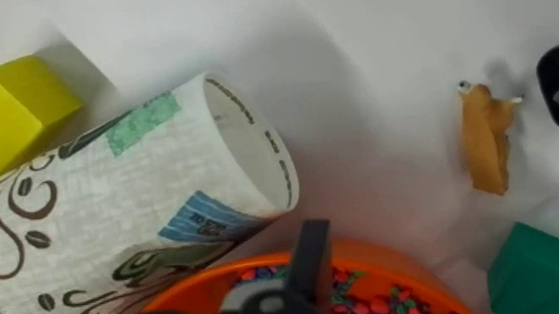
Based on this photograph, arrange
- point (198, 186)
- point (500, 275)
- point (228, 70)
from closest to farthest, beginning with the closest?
point (198, 186), point (500, 275), point (228, 70)

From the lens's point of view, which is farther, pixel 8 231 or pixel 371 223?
pixel 371 223

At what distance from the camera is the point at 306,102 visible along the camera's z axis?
26.0cm

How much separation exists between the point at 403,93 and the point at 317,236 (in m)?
0.12

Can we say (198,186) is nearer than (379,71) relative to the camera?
Yes

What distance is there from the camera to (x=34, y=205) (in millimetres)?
228

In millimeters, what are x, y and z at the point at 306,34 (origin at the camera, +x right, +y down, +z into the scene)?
(11, -49, 248)

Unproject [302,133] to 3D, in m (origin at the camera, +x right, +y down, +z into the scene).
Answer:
(0.010, -0.010, 0.266)

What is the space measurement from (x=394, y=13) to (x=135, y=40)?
0.11 meters

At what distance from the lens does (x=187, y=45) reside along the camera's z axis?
264 mm

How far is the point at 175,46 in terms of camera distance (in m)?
0.27

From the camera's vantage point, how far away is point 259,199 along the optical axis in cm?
21.9

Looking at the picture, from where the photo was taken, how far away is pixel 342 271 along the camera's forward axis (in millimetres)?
273

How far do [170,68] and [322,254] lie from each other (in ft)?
0.51

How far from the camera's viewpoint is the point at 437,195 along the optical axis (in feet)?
0.85

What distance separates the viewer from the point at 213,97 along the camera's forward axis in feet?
0.76

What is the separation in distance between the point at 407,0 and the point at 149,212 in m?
0.12

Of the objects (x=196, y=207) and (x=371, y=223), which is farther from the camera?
(x=371, y=223)

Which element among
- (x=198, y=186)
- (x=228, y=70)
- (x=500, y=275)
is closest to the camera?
(x=198, y=186)

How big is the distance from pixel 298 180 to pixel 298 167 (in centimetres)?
1.6

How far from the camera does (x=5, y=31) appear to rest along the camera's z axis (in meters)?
0.28

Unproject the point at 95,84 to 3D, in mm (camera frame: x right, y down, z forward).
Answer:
(-77, -31, 283)

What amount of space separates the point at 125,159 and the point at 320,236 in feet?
0.32
